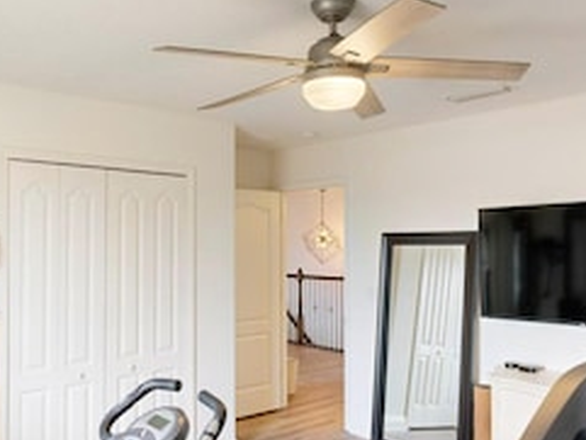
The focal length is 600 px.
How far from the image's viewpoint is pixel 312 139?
5.26 metres

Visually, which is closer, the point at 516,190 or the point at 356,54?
the point at 356,54

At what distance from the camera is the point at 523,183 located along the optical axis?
160 inches

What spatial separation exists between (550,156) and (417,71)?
6.69 feet

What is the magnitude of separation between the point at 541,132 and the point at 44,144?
10.2ft

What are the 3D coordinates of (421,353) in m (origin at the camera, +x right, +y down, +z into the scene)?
(0.95, 1.01, 4.57)

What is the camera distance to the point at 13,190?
11.0ft

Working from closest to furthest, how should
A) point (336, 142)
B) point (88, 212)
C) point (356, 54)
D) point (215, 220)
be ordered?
point (356, 54)
point (88, 212)
point (215, 220)
point (336, 142)

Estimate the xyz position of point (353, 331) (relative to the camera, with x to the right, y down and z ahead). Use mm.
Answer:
(486, 935, 5020)

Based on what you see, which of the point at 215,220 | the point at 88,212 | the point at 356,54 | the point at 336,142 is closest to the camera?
the point at 356,54

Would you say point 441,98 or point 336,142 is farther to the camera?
point 336,142

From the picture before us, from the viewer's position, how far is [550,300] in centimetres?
381

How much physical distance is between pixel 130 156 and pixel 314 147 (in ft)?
6.55

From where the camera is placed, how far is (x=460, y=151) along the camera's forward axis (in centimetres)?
439

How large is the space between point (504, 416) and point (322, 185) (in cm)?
245

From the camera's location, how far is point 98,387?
3.70 metres

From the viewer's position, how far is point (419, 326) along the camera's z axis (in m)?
4.61

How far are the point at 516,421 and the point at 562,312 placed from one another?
2.35ft

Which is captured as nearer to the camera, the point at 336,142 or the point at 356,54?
the point at 356,54

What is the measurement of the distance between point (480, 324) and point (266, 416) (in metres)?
2.22

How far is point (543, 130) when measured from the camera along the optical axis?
13.1 ft

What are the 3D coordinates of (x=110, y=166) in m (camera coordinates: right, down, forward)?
(-1.17, -0.34, 3.77)

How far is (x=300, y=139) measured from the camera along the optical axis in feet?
17.2
